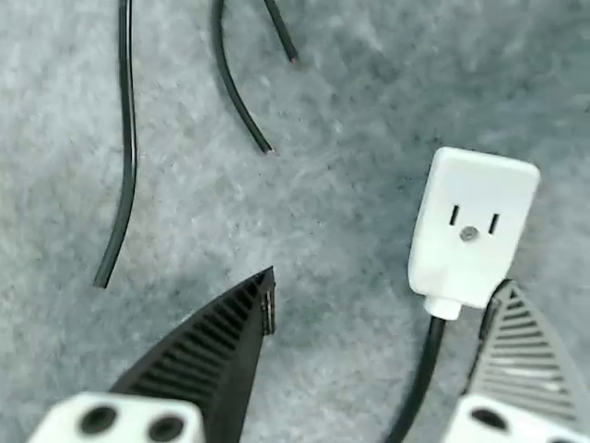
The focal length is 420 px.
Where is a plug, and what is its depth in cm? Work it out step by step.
Location: (477, 197)
Edge pixels: (443, 319), (490, 154)
Size in the image = sqrt((490 - 443)^2 + (319 - 154)^2) = 172 px
Actual size: about 5.6 cm
Depth = focal length * actual size / size in the image = 420 * 5.6 / 172 = 13.7 cm
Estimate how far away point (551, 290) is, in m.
0.147
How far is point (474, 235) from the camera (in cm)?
13.3
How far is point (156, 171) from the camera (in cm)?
17.4
